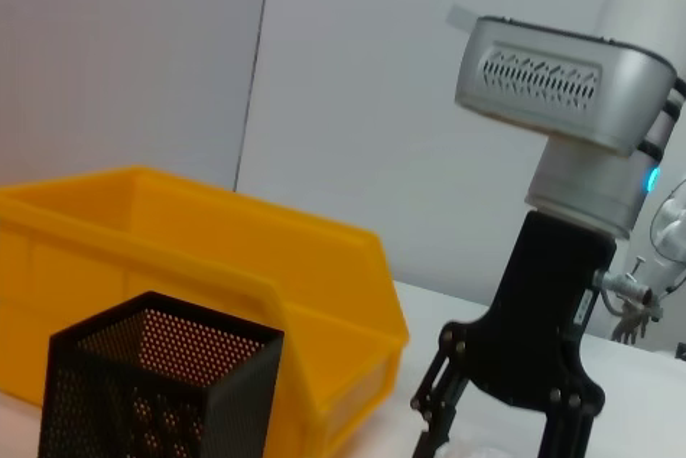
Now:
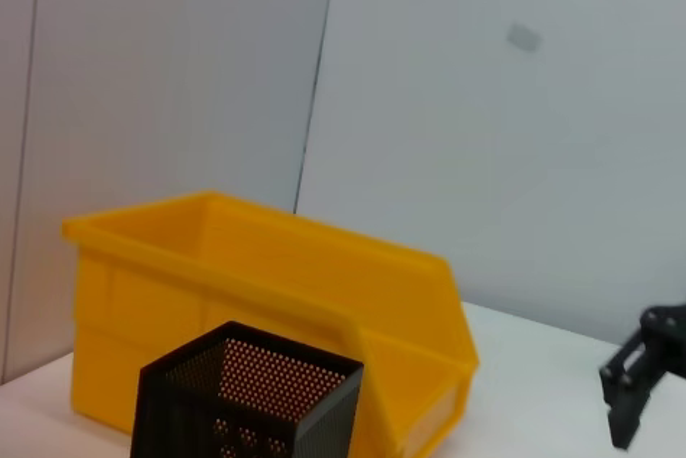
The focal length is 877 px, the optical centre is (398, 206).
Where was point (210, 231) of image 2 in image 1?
[138, 207]
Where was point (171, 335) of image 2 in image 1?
[92, 309]
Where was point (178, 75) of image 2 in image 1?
[107, 48]
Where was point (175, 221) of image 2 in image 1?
[101, 196]
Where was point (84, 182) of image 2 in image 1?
[6, 155]
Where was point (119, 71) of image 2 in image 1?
[43, 42]
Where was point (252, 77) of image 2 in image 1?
[186, 53]
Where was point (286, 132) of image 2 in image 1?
[223, 110]
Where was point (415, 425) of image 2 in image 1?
[339, 397]
